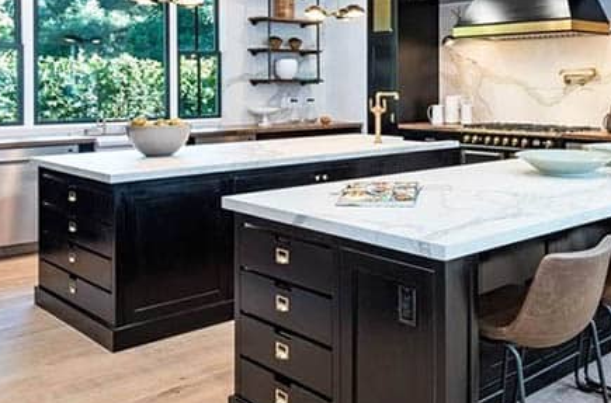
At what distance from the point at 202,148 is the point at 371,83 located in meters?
3.30

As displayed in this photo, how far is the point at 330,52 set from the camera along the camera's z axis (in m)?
8.51

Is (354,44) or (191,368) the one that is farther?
(354,44)

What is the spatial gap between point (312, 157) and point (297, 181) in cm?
17

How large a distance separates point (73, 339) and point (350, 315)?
2.28 m

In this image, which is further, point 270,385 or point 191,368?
point 191,368

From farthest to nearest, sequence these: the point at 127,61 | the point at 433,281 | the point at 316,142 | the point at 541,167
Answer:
the point at 127,61 → the point at 316,142 → the point at 541,167 → the point at 433,281

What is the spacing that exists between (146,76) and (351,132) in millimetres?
2112

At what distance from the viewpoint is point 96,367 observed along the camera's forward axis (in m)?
3.82

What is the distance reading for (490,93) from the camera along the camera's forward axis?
7733 millimetres

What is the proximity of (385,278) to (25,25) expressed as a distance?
5.42 m

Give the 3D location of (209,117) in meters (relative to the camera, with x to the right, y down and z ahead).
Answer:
(-0.92, -0.83, 7.87)

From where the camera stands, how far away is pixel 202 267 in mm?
4345

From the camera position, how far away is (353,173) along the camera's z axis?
16.6 feet

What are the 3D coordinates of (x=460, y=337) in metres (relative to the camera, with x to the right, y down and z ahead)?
(0.43, 0.38, 2.15)

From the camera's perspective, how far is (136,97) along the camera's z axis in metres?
7.43

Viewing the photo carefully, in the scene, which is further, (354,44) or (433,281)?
(354,44)

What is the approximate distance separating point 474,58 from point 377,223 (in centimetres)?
592

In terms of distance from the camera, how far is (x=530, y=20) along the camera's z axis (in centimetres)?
655

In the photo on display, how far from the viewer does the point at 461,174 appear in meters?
3.54

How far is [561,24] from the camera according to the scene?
20.6 ft

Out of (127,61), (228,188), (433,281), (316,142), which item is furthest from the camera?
(127,61)

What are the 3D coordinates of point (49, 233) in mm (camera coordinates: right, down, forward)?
(-1438, 182, 4723)
